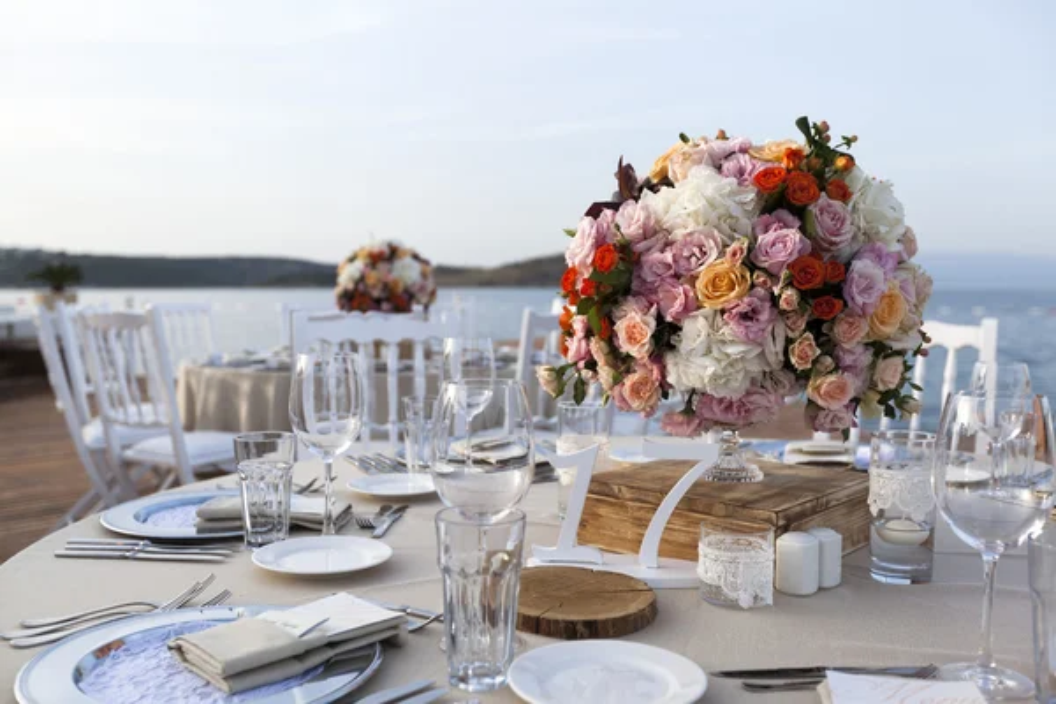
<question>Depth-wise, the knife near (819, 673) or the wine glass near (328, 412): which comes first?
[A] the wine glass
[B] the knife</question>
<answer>B</answer>
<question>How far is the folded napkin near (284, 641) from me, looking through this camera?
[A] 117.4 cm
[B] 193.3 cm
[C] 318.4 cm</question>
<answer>A</answer>
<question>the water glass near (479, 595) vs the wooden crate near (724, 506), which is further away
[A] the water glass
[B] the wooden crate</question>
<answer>B</answer>
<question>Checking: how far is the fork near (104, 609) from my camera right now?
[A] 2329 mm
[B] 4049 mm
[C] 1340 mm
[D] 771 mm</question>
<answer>C</answer>
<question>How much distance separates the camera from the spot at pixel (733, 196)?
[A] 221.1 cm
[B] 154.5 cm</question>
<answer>B</answer>
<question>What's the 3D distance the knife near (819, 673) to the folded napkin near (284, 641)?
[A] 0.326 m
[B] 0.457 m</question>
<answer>B</answer>
